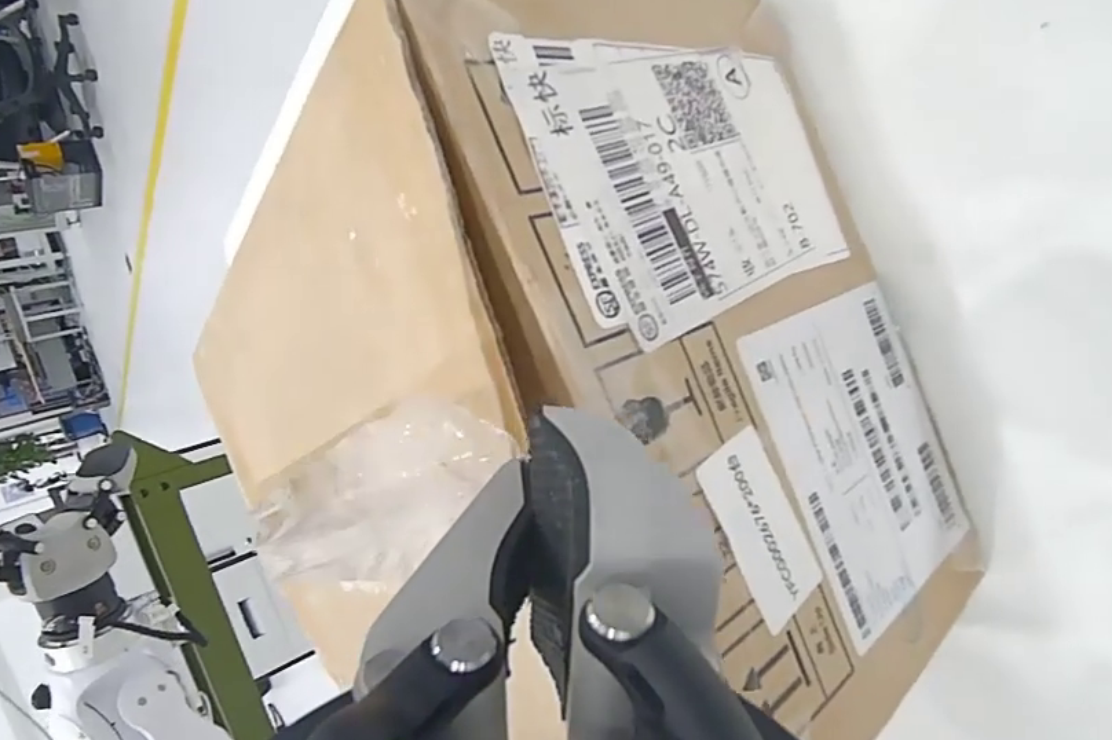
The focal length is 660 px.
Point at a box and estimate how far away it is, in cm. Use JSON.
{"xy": [665, 264], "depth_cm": 17.5}
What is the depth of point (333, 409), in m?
0.227
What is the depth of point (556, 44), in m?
0.164
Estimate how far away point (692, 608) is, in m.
0.096
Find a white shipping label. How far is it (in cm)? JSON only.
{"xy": [743, 491], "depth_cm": 17.9}
